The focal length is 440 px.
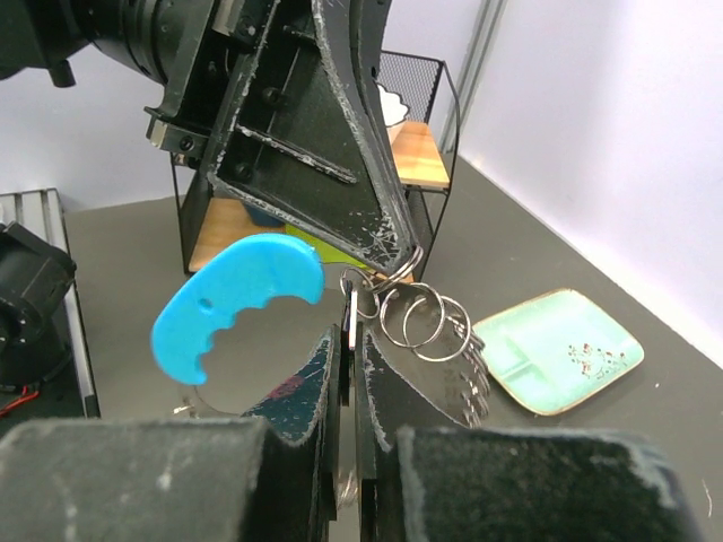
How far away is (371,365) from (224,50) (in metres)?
0.13

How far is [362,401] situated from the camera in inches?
3.52

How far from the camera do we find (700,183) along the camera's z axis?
23.06 inches

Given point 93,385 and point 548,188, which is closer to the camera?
point 93,385

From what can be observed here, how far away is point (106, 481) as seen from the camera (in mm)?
31

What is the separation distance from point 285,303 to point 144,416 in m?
0.20

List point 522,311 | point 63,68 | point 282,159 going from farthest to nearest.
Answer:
1. point 522,311
2. point 63,68
3. point 282,159

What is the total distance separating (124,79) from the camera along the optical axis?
0.58m

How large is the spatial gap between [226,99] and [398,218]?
0.08 meters

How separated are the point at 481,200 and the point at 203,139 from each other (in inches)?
27.50

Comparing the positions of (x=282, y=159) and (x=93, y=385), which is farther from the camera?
(x=93, y=385)

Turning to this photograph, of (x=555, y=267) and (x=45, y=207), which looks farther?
(x=555, y=267)

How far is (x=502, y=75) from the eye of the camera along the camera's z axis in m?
0.81

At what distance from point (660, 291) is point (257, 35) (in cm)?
71.5

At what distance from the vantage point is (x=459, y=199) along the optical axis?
0.79m

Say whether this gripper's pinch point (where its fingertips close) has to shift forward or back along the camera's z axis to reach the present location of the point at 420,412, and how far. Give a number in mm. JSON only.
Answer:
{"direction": "back", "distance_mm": 68}

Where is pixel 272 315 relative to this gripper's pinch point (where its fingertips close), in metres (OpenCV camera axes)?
(-0.101, 0.028, 0.378)

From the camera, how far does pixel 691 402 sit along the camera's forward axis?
53.9 cm

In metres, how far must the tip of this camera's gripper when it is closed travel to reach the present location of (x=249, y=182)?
0.07

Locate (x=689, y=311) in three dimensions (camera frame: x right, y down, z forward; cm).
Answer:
(47.6, 5.3, 63.5)

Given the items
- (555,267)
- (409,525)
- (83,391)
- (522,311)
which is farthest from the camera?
(555,267)

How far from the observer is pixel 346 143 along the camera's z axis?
0.16 meters

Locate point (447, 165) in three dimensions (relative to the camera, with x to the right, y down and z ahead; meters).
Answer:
(0.172, -0.217, 0.879)

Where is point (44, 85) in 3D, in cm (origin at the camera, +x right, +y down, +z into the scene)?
(-39.0, -23.3, 53.9)

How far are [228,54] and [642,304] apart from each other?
2.310 ft

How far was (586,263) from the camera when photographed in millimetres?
716

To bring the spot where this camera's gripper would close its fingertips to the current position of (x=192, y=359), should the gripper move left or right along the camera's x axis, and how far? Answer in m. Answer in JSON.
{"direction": "left", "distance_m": 0.061}
